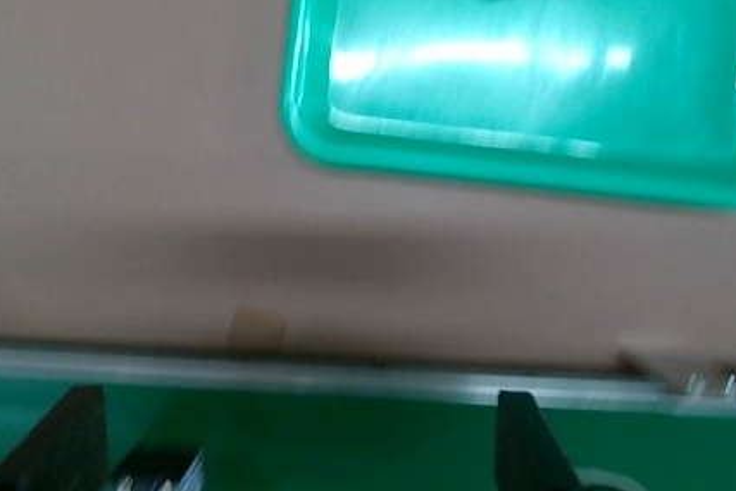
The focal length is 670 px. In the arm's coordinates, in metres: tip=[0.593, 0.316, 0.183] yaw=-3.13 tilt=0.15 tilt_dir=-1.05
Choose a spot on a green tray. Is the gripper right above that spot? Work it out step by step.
Green tray: pixel (647, 71)
Spot straight below the gripper: (353, 282)
Error right in the image ≈ 0.151 m
Error up in the image ≈ 0.108 m
Image right, in the arm's axes = (cos(yaw), sin(yaw)) = (cos(-3.13), sin(-3.13)) = (-1.000, -0.012)
Image up, in the arm's axes = (-sin(yaw), cos(yaw)) = (0.012, -1.000)
Move = error right × image right + error up × image up = 0.151 × (-1.000, -0.012) + 0.108 × (0.012, -1.000) = (-0.150, -0.110) m
Target = tip + move = (0.593, 0.316) + (-0.150, -0.110) = (0.443, 0.206) m
Distance to move = √((-0.150)² + (-0.110)²) = 0.186 m
Lined up (within 0.02 m)? 0.186 ≥ 0.02, so no
